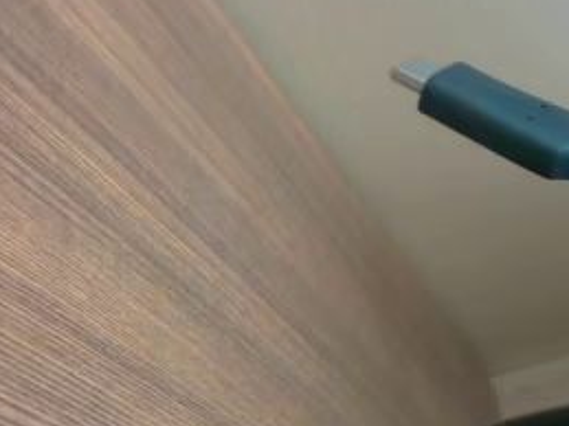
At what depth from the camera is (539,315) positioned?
870 millimetres

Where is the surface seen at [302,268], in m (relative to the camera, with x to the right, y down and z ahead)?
(0.013, 0.039, 0.498)

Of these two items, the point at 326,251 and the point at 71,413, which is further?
the point at 326,251

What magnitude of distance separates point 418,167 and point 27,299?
483 millimetres

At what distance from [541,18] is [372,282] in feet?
0.86

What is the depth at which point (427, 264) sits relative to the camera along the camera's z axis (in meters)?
0.79

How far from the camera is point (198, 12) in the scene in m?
0.51

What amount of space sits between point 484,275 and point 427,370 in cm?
17.2

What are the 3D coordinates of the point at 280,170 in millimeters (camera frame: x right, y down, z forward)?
(-2, -31, 535)

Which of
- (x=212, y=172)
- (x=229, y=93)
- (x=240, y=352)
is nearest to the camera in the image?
(x=240, y=352)

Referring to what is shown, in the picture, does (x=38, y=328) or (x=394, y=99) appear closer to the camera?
(x=38, y=328)

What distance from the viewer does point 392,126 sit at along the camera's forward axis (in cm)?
64.8

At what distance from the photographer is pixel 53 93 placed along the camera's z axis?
12.75 inches

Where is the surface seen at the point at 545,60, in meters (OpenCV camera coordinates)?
(0.223, -0.130, 0.595)

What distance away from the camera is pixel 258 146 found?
1.678ft

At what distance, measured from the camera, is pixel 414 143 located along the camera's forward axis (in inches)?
26.12

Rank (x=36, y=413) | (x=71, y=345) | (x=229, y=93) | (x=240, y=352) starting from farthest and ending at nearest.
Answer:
(x=229, y=93)
(x=240, y=352)
(x=71, y=345)
(x=36, y=413)

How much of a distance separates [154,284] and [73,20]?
13.4 cm

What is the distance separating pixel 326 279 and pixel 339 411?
10.8 centimetres

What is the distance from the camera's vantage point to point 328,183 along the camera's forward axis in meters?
0.63

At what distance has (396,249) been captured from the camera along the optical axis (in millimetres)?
748

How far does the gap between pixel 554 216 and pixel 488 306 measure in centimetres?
16.6

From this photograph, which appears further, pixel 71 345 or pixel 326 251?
pixel 326 251
